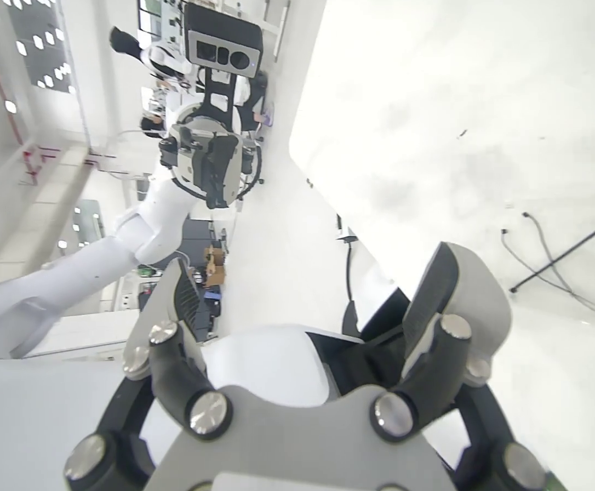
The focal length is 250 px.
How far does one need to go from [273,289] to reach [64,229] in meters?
5.55

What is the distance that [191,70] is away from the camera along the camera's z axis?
7.372 ft

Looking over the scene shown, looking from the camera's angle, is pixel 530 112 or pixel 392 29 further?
pixel 392 29

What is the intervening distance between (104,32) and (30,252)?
4.64m

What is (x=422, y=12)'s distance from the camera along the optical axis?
317 mm

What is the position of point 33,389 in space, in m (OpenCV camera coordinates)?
(-0.329, 0.180, 0.319)

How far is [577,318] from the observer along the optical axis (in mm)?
199

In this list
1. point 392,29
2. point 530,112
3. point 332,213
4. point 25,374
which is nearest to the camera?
point 530,112

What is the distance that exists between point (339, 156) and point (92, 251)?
0.52m

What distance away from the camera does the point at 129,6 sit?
16.032 feet

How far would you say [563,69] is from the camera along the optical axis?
20.1 centimetres

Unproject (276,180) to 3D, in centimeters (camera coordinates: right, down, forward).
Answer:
(-20.4, -66.4, 248.2)

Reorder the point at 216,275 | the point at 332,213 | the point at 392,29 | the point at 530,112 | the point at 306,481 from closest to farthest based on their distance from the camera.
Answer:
the point at 306,481, the point at 530,112, the point at 392,29, the point at 332,213, the point at 216,275

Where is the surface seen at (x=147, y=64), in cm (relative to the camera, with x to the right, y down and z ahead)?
(-139.2, -168.7, 228.7)

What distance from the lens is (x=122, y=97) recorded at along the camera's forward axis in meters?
5.68

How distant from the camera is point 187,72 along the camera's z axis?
2.24 meters

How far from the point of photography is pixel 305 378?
0.42 metres

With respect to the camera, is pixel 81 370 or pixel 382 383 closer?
pixel 81 370

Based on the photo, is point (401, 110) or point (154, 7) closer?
point (401, 110)

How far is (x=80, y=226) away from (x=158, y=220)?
6.71m

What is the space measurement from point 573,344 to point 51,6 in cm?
813.8

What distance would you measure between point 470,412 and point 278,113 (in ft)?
8.88

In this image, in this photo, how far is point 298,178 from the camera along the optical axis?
82.16 inches
